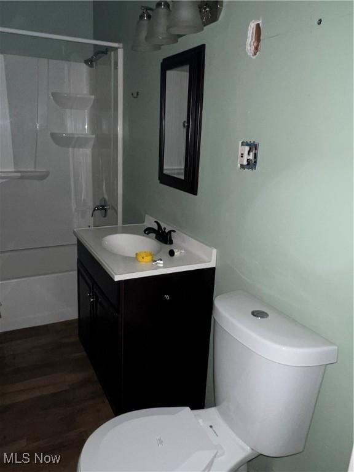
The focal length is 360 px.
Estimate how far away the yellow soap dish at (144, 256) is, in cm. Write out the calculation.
Edges: (135, 257), (153, 257)
Physical span ≈ 8.1 cm
Span in pixels = 153 - 135 = 18 px
Depth = focal length · physical span / span in pixels = 360 · 8.1 / 18 = 162.0 cm
